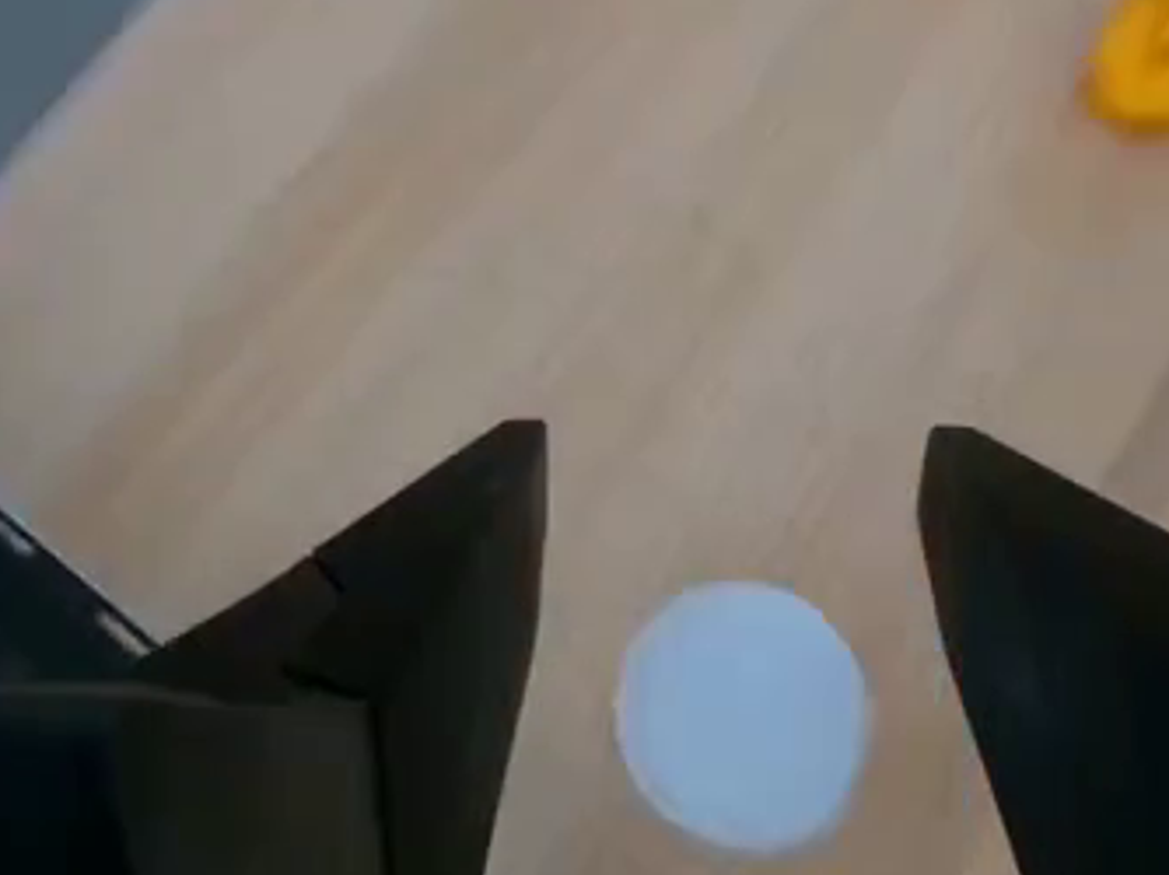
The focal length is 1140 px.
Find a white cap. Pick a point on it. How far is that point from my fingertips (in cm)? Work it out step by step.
Where the fingertips would meet: pixel (741, 483), depth ≈ 11.0 cm
White cap: pixel (740, 701), depth ≈ 11.8 cm
Forward = object depth − fingertip depth = 11.8 − 11.0 = 0.8 cm
Right of the fingertips ≈ 0.1 cm
Down from the fingertips ≈ 2.4 cm
Total distance = √(forward² + right² + down²) = √(0.8² + 0.1² + 2.4²) = 2.5 cm
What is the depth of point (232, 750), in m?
0.042
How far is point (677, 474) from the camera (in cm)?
18.7
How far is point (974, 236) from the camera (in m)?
0.191
